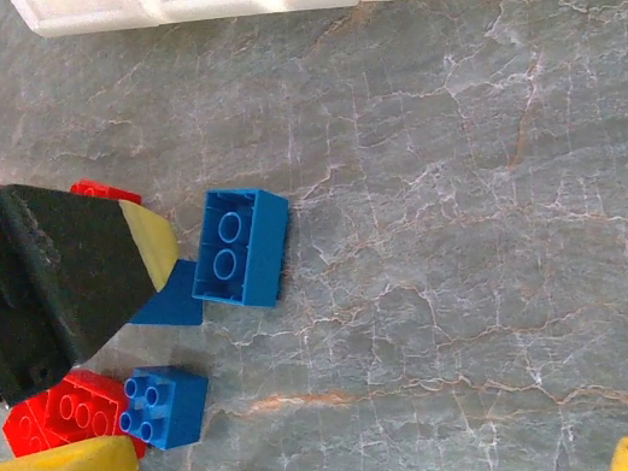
Should the gripper head left in the camera's view if it wants to get sideways closer to the red lego located at <91, 184>?
(a) no
(b) yes
b
When the red lego located at <91, 184> is dragged toward the photo's centre, which side of it leads, left or right?
(a) left
(b) right
b
Which half of a non-mirrored copy of this photo contains the blue brick located at <168, 395>, right or left?
(a) left
(b) right
a
If the left half of the photo were blacked out, could you still see the blue brick located at <168, 395>?
(a) no
(b) yes
a
If a waterline drawn on the image rose steadily from its bottom edge, which of the blue brick located at <168, 395> or the red lego located at <91, 184> would it reach first?
(a) the red lego
(b) the blue brick
b
